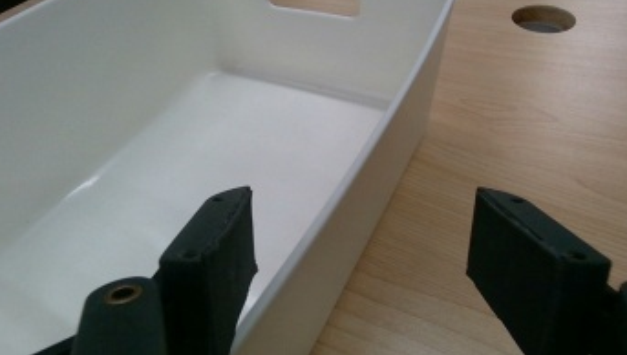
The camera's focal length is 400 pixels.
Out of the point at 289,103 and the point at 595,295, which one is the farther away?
point at 289,103

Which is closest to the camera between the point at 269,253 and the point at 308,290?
point at 308,290

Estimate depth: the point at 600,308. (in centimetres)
6.7

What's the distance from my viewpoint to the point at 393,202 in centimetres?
21.7

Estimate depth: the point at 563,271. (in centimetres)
6.6

